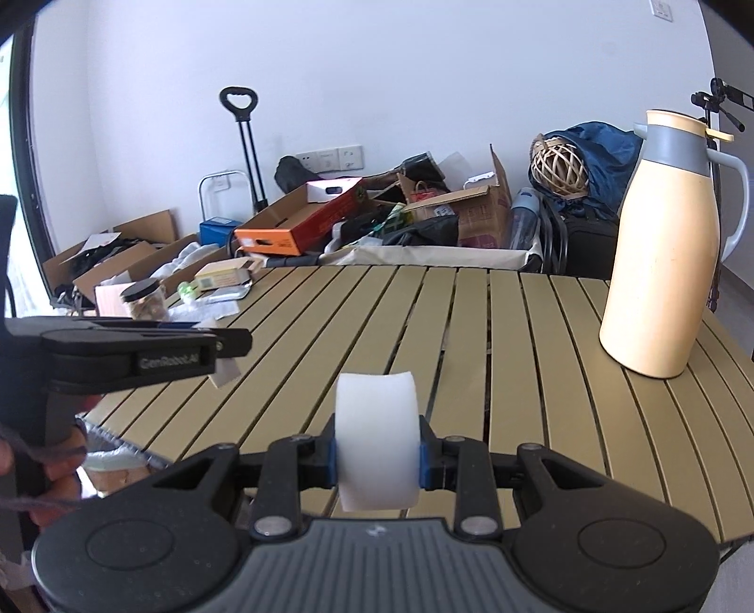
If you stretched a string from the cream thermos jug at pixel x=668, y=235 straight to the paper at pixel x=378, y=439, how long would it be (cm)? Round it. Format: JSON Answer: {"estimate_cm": 38}
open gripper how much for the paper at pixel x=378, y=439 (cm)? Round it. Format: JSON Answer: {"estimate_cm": 3}
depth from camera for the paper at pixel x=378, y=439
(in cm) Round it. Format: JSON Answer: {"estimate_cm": 11}
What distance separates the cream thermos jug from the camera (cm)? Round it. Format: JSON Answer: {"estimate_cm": 27}
